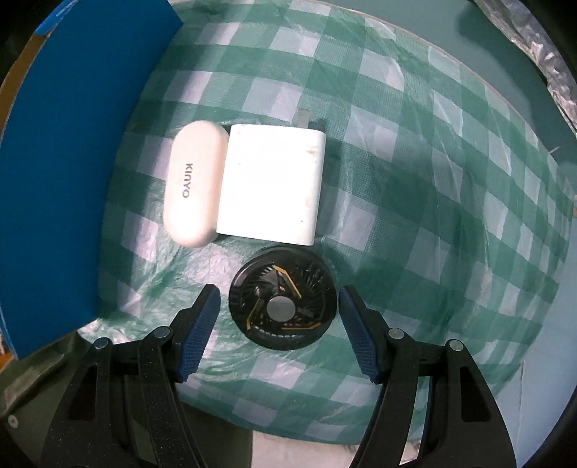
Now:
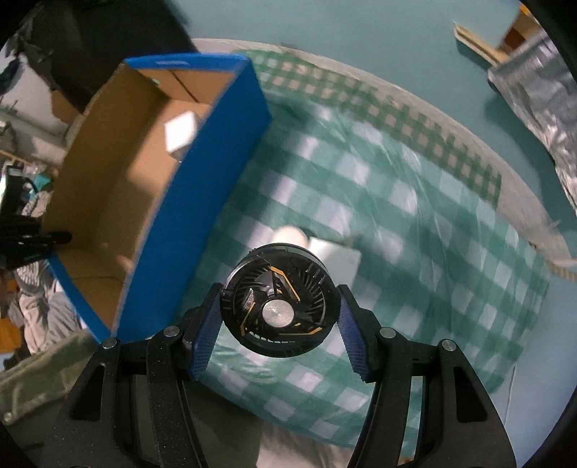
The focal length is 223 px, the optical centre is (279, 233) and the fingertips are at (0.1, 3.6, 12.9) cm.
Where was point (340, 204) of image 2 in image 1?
[281, 84]
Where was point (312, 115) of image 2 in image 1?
[232, 4]
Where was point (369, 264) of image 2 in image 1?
[344, 161]
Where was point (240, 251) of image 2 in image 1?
[148, 186]
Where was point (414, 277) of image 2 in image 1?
[424, 181]
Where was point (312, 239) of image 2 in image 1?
[233, 130]
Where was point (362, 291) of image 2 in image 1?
[338, 211]
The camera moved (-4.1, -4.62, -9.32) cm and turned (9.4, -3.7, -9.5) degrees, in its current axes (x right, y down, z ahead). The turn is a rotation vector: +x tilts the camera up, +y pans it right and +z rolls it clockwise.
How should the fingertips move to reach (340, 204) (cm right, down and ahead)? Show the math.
Same point in image 1: (281, 84)
Lens distortion: too large to triangulate
Estimated depth ≈ 23.4 cm
Right of the camera ≈ 6.6 cm
Down from the camera ≈ -3.1 cm
Offset = (right, down, depth) − fingertips = (6.6, -3.1, 23.4) − (0.1, 3.6, 12.9) = (6.5, -6.7, 10.5) cm
Between the fingers? no
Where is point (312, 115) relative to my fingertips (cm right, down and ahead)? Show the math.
Same point in image 1: (232, 4)
Lens distortion: too large to triangulate
Estimated depth ≈ 24.6 cm
Right of the camera ≈ 4.0 cm
Down from the camera ≈ -14.6 cm
Offset = (right, down, depth) − fingertips = (4.0, -14.6, 24.6) − (0.1, 3.6, 12.9) = (3.9, -18.2, 11.7) cm
Between the fingers? no
